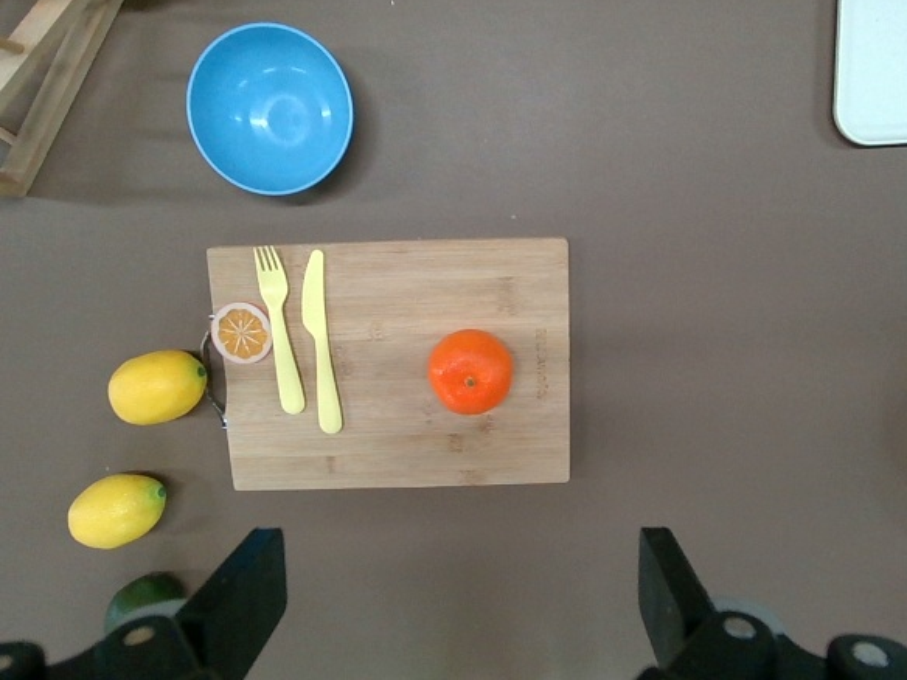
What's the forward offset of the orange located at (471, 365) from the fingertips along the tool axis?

0.346 meters in the pointing direction.

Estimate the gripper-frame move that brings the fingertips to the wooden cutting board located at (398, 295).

It's 0.086 meters left, 0.044 meters up and 0.397 meters forward in the gripper's frame.

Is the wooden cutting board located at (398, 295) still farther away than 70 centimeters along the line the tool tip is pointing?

No

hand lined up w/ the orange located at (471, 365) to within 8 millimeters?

No

